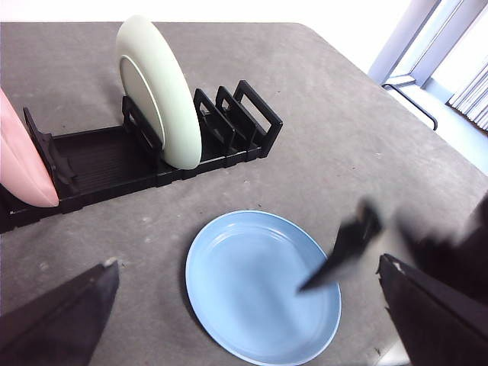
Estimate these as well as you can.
image from the wrist: is it up or down to get on the plate near 263,285
(A) up
(B) down
B

You're trying to reach the rack near 136,160. Move left or right?
(A) right
(B) left
B

Is the plate near 263,285 leftward or rightward of the gripper?
(A) right
(B) left
A

fingertips to the rack near 136,160, forward component along the gripper's axis only?
(A) 37.6 cm
(B) 74.8 cm
(C) 149.0 cm
A

